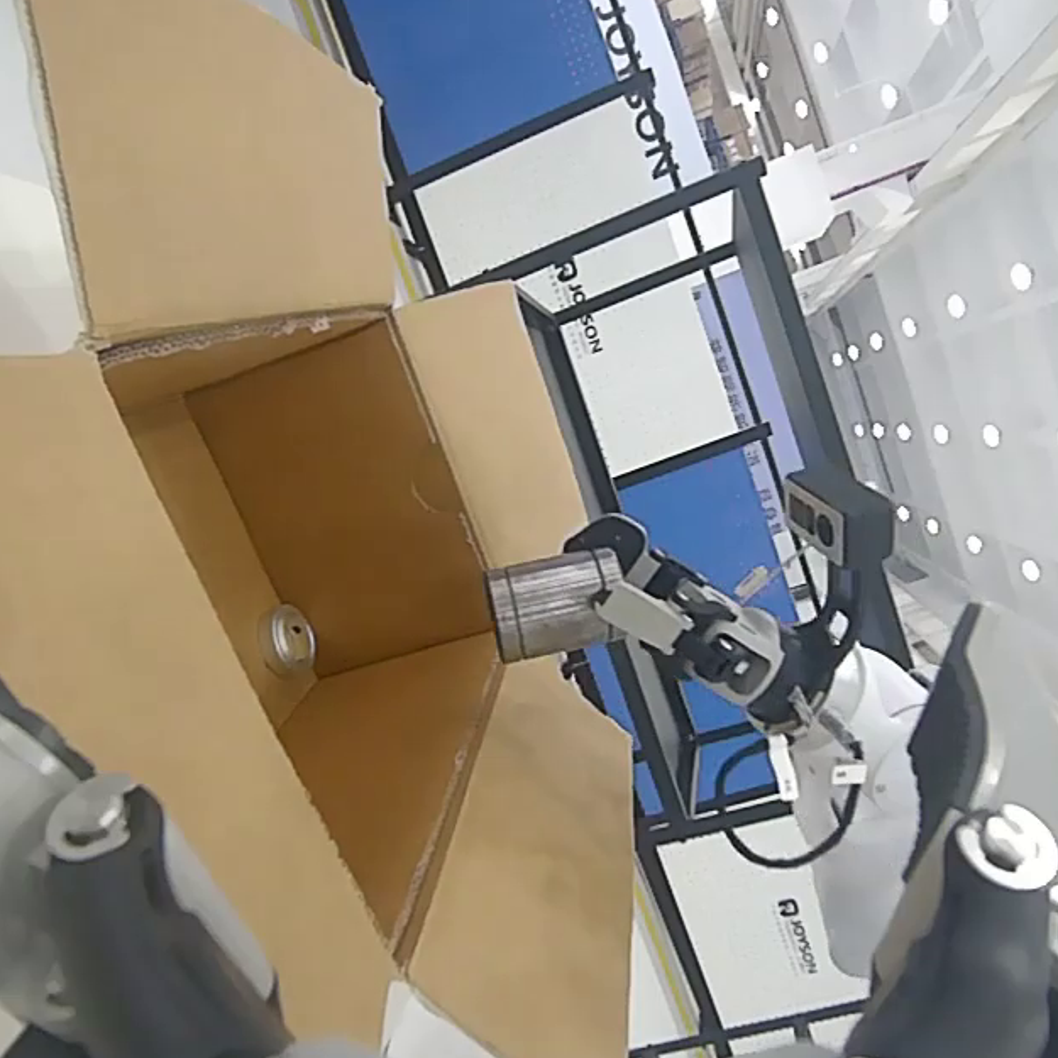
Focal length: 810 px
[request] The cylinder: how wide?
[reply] 6.0 cm
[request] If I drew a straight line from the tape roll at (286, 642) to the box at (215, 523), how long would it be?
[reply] 9.1 cm
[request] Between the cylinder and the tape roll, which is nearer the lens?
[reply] The cylinder
